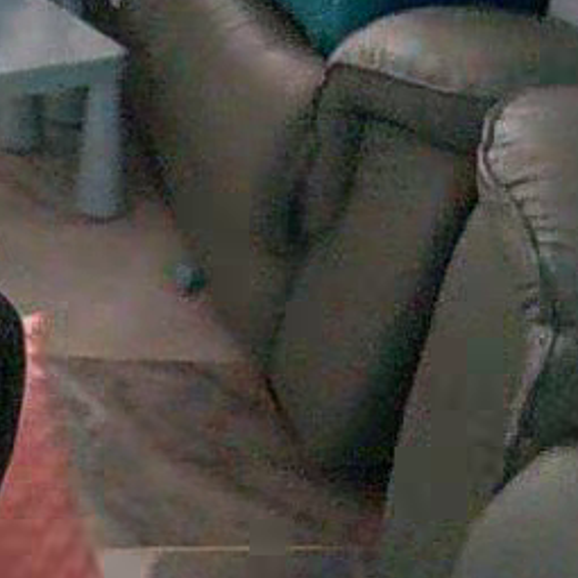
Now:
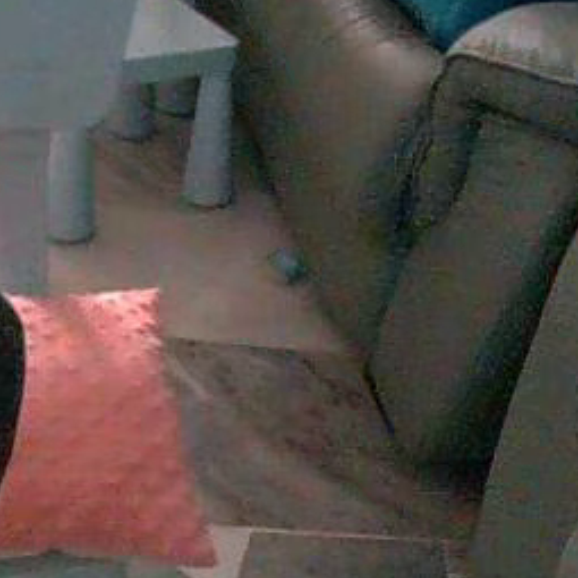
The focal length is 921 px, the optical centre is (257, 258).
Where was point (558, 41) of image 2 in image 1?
[436, 48]
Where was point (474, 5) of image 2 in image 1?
[354, 11]
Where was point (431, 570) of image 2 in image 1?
[338, 577]
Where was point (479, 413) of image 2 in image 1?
[377, 419]
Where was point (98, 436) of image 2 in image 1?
out of view
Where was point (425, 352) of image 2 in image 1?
[321, 360]
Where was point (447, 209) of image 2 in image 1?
[337, 216]
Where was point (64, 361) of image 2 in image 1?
out of view
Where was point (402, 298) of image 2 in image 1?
[297, 306]
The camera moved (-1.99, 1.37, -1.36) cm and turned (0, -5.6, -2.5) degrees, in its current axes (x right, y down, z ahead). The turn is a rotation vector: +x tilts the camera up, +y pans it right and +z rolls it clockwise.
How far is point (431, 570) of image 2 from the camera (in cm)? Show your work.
Match in image 1: (338, 577)
Lens distortion: small
Corrected for the turn = (338, 577) rotated by (0, 5.6, 2.5) degrees = (415, 586)
Shift in x = 415 - 431 = -16 px
Pixels from centre = 415 - 257 = 158 px
Depth = (focal length · move right - pixels from centre · move ahead) / shift = (921 · (-1.99) - 158 · (-1.36)) / (-16) = (-1832.79 - (-214.88)) / (-16) = -1617.91 / (-16) = 101.1 cm
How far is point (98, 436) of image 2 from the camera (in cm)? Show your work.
Match in image 1: out of view, so can't triangulate
Depth ≈ 60.9 cm
